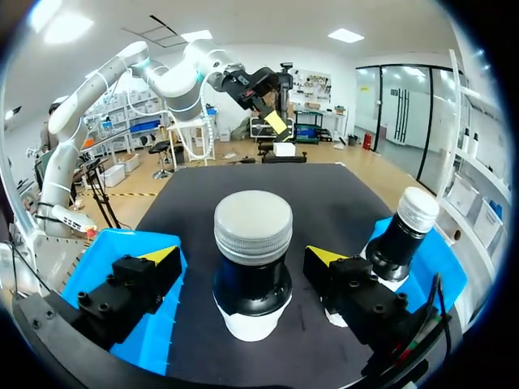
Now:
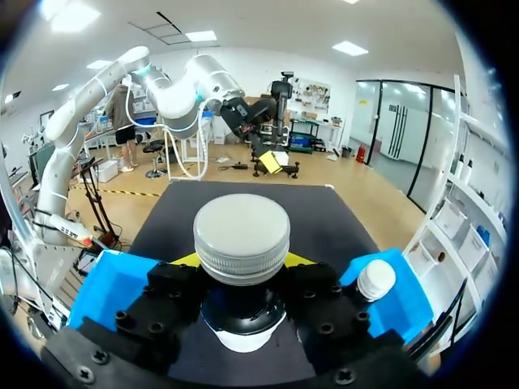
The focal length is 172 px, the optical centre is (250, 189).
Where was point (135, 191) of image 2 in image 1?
[143, 192]
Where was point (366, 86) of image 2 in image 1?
[366, 73]
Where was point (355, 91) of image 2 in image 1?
[356, 78]
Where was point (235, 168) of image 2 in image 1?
[243, 163]
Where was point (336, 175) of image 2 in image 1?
[344, 163]
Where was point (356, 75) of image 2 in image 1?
[355, 63]
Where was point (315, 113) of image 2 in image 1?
[317, 104]
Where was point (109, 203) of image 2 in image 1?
[117, 206]
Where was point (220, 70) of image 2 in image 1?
[219, 49]
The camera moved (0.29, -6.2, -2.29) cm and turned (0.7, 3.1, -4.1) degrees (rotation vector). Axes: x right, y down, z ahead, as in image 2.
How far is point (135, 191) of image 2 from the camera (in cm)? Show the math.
Match in image 1: (143, 192)
Lens distortion: too large to triangulate
Estimated depth ≈ 185.3 cm
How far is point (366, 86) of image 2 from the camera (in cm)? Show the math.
Match in image 1: (366, 73)
Lens distortion: too large to triangulate
Estimated depth ≈ 322.6 cm
